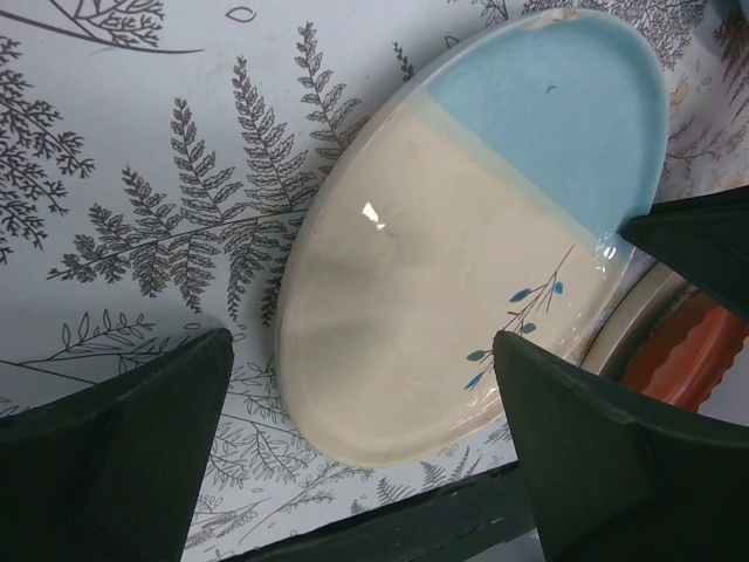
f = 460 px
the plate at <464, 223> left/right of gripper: Right.
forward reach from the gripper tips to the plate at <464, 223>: 4.8 centimetres.
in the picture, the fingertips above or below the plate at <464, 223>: Below.
